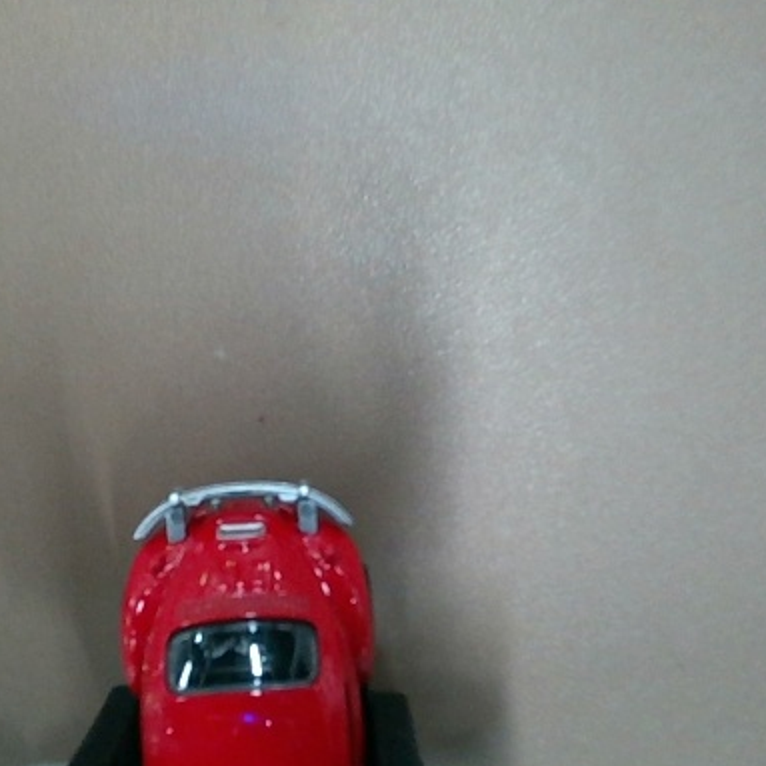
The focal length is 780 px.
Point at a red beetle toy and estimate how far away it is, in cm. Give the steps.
Pixel: (245, 603)
Edge pixels: (141, 707), (361, 707)
Span in the image = 361 − 141 = 220 px
Physical span ≈ 3.7 cm
Distance = focal length × physical span / span in the image = 780 × 3.7 / 220 = 13.1 cm
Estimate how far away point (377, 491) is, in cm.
15.0
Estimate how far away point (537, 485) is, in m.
0.150
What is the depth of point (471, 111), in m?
0.140
